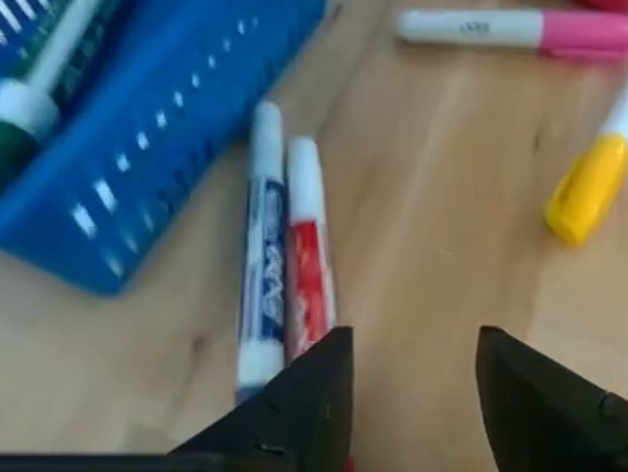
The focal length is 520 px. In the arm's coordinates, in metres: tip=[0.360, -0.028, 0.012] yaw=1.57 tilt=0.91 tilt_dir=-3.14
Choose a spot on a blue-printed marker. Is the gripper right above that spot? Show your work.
Blue-printed marker: at (265, 243)
Where the gripper would land: (413, 386)
Gap right in the image ~ -0.039 m
Gap up in the image ~ 0.035 m
Image right, in the arm's axes = (cos(yaw), sin(yaw)) = (cos(1.57), sin(1.57)) = (0.001, 1.000)
Image up, in the arm's axes = (-sin(yaw), cos(yaw)) = (-1.000, 0.001)
Move = gap right * image right + gap up * image up = -0.039 * (0.001, 1.000) + 0.035 * (-1.000, 0.001) = (-0.035, -0.039) m
Goal = tip + move = (0.360, -0.028) + (-0.035, -0.039) = (0.325, -0.067) m
Length of the move = sqrt((-0.035)**2 + (-0.039)**2) = 0.052 m
Lined up (within 0.02 m)? 0.052 >= 0.02, so no
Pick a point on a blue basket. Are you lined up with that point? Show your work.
Blue basket: at (163, 131)
Where the gripper would land: (413, 386)
Gap right in the image ~ -0.058 m
Gap up in the image ~ 0.047 m
Image right, in the arm's axes = (cos(yaw), sin(yaw)) = (cos(1.57), sin(1.57)) = (0.001, 1.000)
Image up, in the arm's axes = (-sin(yaw), cos(yaw)) = (-1.000, 0.001)
Move = gap right * image right + gap up * image up = -0.058 * (0.001, 1.000) + 0.047 * (-1.000, 0.001) = (-0.047, -0.058) m
Goal = tip + move = (0.360, -0.028) + (-0.047, -0.058) = (0.313, -0.086) m
Length of the move = sqrt((-0.047)**2 + (-0.058)**2) = 0.075 m
Lined up (within 0.02 m)? 0.075 >= 0.02, so no
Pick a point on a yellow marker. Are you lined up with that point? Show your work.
Yellow marker: at (595, 180)
Where the gripper would land: (413, 386)
Gap right in the image ~ 0.053 m
Gap up in the image ~ 0.056 m
Image right, in the arm's axes = (cos(yaw), sin(yaw)) = (cos(1.57), sin(1.57)) = (0.001, 1.000)
Image up, in the arm's axes = (-sin(yaw), cos(yaw)) = (-1.000, 0.001)
Move = gap right * image right + gap up * image up = 0.053 * (0.001, 1.000) + 0.056 * (-1.000, 0.001) = (-0.056, 0.053) m
Goal = tip + move = (0.360, -0.028) + (-0.056, 0.053) = (0.304, 0.025) m
Length of the move = sqrt((-0.056)**2 + 0.053**2) = 0.077 m
Lined up (within 0.02 m)? 0.077 >= 0.02, so no
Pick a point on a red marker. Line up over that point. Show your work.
Red marker: at (313, 259)
Where the gripper would land: (413, 386)
Gap right in the image ~ -0.026 m
Gap up in the image ~ 0.031 m
Image right, in the arm's axes = (cos(yaw), sin(yaw)) = (cos(1.57), sin(1.57)) = (0.001, 1.000)
Image up, in the arm's axes = (-sin(yaw), cos(yaw)) = (-1.000, 0.001)
Move = gap right * image right + gap up * image up = -0.026 * (0.001, 1.000) + 0.031 * (-1.000, 0.001) = (-0.031, -0.026) m
Goal = tip + move = (0.360, -0.028) + (-0.031, -0.026) = (0.329, -0.054) m
Length of the move = sqrt((-0.031)**2 + (-0.026)**2) = 0.040 m
Lined up before moving (within 0.02 m)? 0.040 >= 0.02, so no
